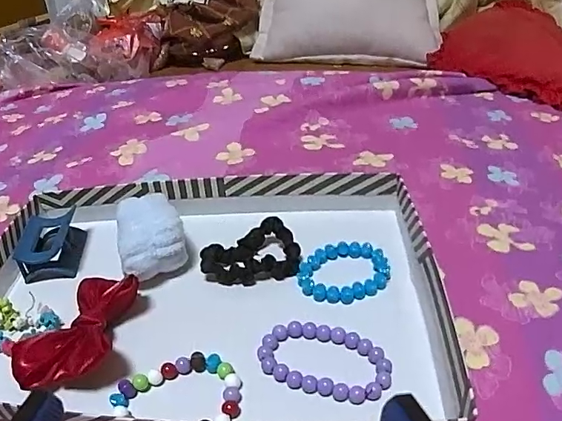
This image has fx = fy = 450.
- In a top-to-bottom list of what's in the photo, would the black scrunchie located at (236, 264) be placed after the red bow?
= no
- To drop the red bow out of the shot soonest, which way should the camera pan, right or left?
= right
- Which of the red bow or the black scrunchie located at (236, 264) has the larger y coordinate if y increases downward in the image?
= the red bow
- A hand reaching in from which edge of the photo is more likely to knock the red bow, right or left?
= left
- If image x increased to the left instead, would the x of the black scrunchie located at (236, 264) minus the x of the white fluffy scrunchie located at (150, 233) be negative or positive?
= negative
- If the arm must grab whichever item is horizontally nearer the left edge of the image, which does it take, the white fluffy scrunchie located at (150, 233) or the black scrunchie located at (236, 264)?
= the white fluffy scrunchie
